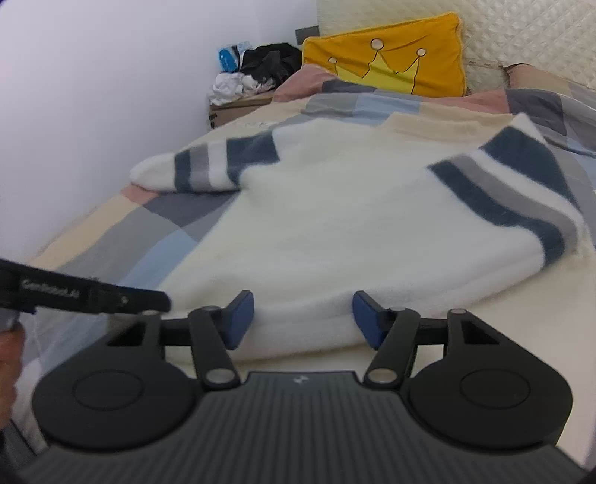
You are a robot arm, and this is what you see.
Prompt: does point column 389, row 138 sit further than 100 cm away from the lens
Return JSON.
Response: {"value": false}

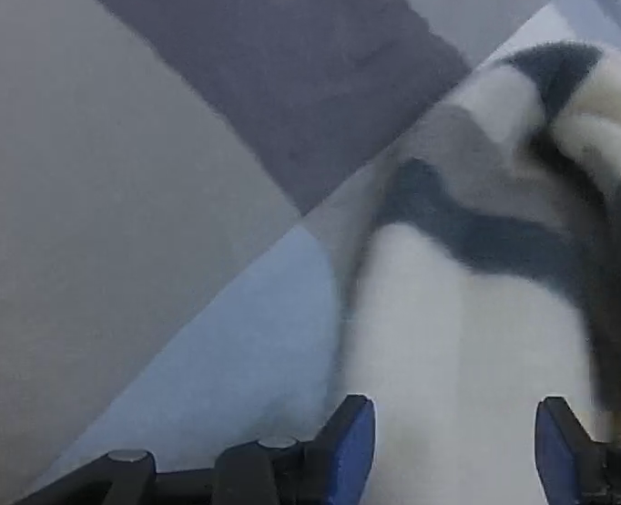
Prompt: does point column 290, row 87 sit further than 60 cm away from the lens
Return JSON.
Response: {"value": false}

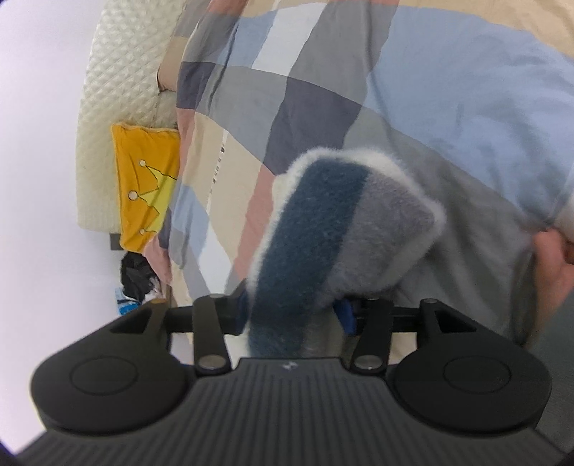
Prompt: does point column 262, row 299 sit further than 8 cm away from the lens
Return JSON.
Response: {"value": true}

